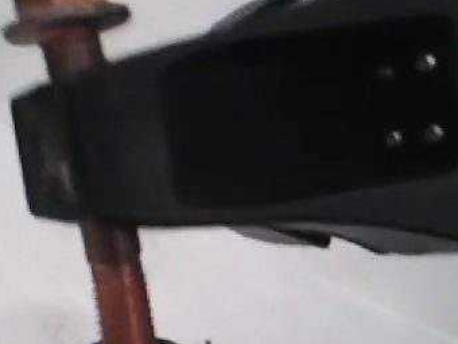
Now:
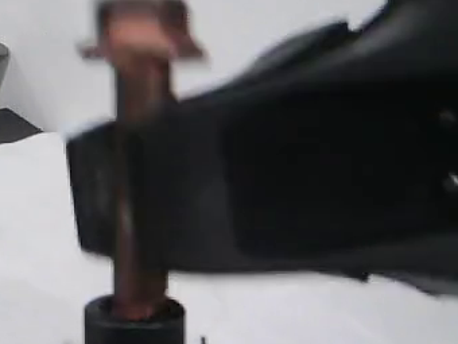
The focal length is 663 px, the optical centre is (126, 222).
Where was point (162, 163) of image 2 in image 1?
moved
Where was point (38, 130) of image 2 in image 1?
out of view
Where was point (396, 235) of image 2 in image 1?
moved
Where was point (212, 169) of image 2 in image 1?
moved
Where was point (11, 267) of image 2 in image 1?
out of view
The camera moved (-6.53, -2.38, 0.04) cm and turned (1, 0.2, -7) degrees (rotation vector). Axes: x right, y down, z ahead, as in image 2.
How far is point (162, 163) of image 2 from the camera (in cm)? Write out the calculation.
Match in image 1: it moved, so can't triangulate
Estimated depth ≈ 10.8 cm
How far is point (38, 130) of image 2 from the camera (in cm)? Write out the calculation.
Match in image 1: out of view, so can't triangulate
Estimated depth ≈ 78.1 cm
